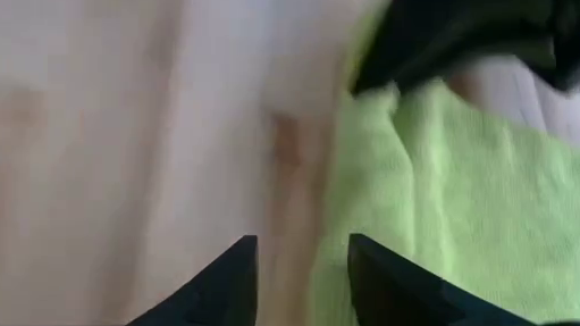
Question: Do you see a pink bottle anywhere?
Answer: Nope.

Question: Which direction, left or right, aligns the end effector with the towel seen at (471, 209)?
Answer: right

